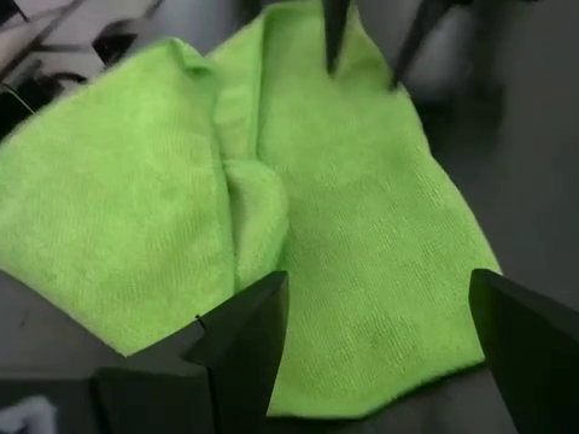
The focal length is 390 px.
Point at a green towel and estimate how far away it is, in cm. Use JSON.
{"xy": [327, 209], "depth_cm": 19.6}
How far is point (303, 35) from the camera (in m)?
0.27
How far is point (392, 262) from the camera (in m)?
0.18
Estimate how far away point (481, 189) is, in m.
0.21
